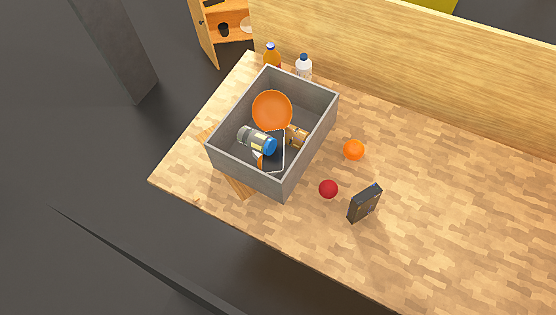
I'd like the distance from the camera to the phone @ (277, 155). In metres, please. Roughly is fine. Leave out the unit. -> 1.3
The jar @ (256, 140) is how far from the camera (metres)? Roughly is fine. Leave out the unit. -> 1.2
nearer the camera? the ball @ (328, 189) or the bottle @ (303, 67) -> ball
Is the spot at (541, 240) more than 0.55 m from where the picture was taken? Answer yes or no. -> yes
